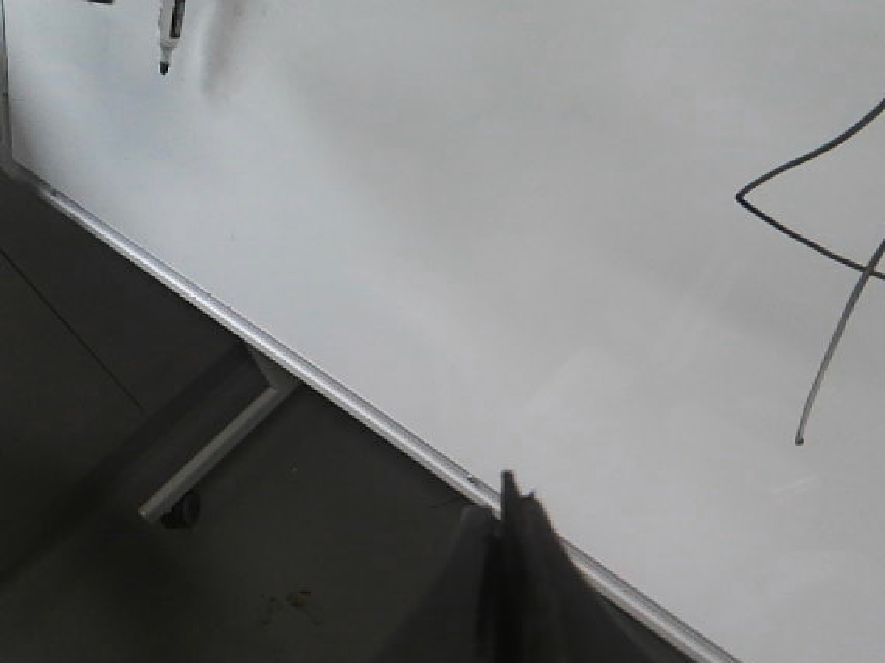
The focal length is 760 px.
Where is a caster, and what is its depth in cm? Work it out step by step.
Position in the image: (179, 513)
Endpoints: (169, 528), (199, 500)
Size in the image = sqrt((199 - 169)**2 + (528 - 500)**2) = 41 px
Actual size ~ 6.5 cm
Depth = focal length * actual size / size in the image = 760 * 6.5 / 41 = 120.5 cm
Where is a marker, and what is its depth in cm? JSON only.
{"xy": [165, 36], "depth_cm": 52.5}
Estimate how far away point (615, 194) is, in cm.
38.0
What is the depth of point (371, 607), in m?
1.168
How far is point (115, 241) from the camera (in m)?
0.657
